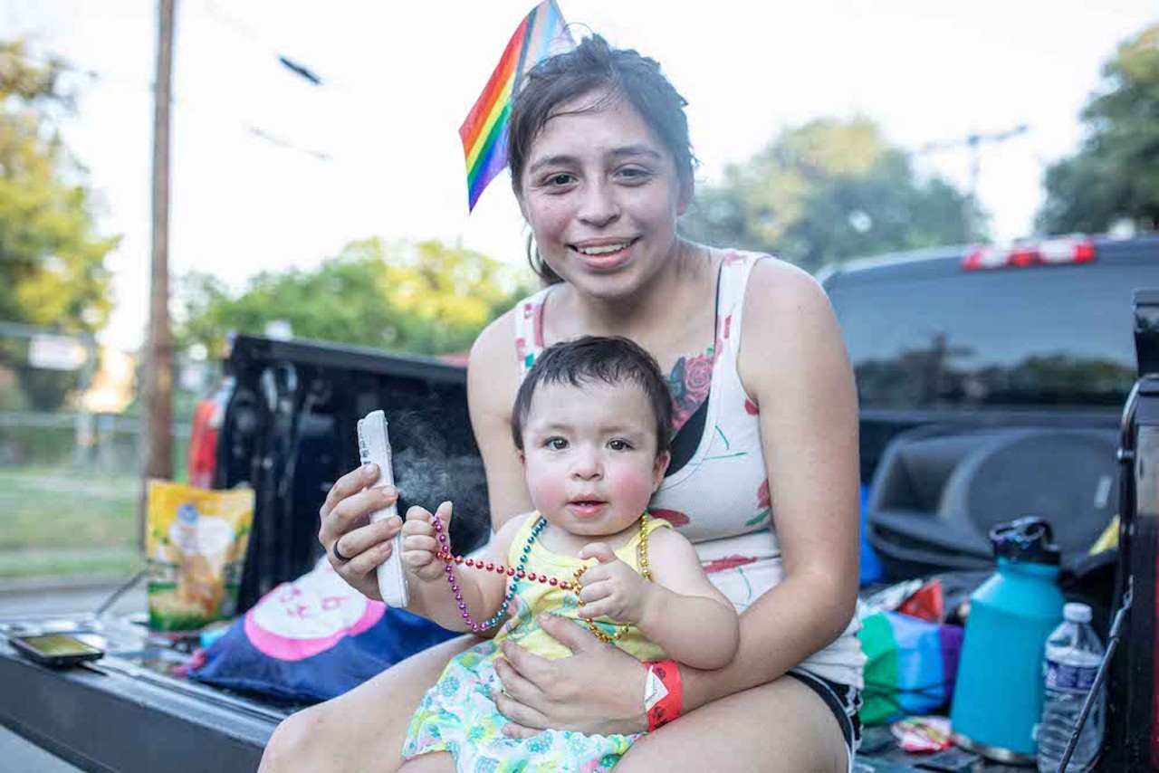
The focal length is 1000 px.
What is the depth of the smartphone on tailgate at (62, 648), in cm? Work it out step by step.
Edges: (16, 650), (102, 650)
True size ≈ 19.3 cm
Apparent size = 102 - 16 = 86 px
Depth = focal length * true size / apparent size = 1000 * 19.3 / 86 = 224.4 cm
